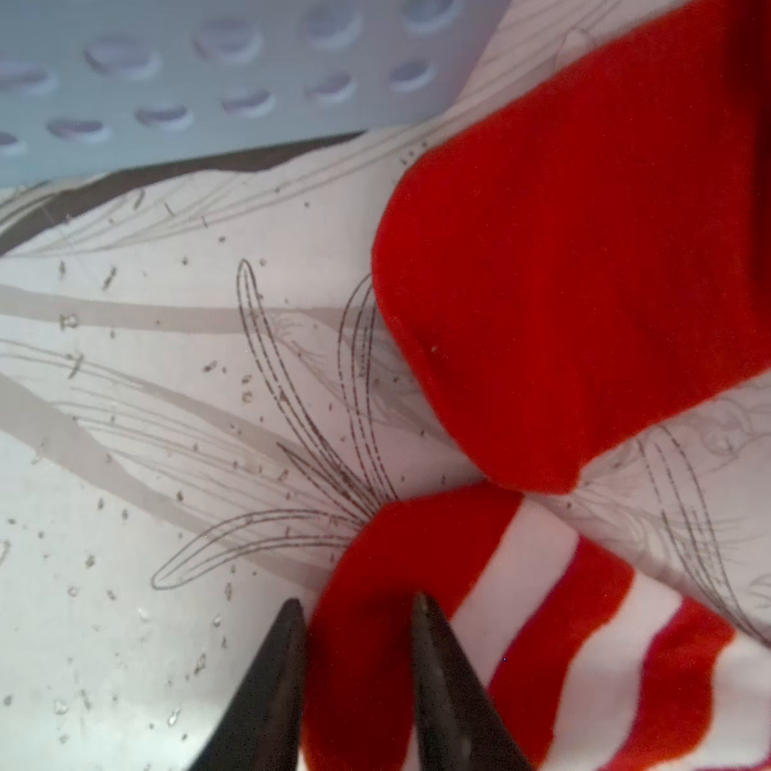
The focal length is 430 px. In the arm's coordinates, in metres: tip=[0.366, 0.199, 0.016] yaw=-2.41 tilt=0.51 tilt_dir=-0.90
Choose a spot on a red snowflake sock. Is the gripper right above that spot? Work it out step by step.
Red snowflake sock: pixel (628, 242)
Spot straight below the gripper: (360, 626)
Gap right in the image ≈ 0.059 m
Gap up in the image ≈ 0.081 m
Image right, in the arm's axes = (cos(yaw), sin(yaw)) = (cos(-2.41), sin(-2.41)) = (-0.744, -0.668)
Image up, in the arm's axes = (-sin(yaw), cos(yaw)) = (0.668, -0.744)
Move = gap right × image right + gap up × image up = 0.059 × (-0.744, -0.668) + 0.081 × (0.668, -0.744) = (0.010, -0.100) m
Goal = tip + move = (0.366, 0.199) + (0.010, -0.100) = (0.376, 0.099) m
Distance to move = √(0.010² + (-0.100)²) = 0.100 m
Lined up (within 0.02 m)? 0.100 ≥ 0.02, so no
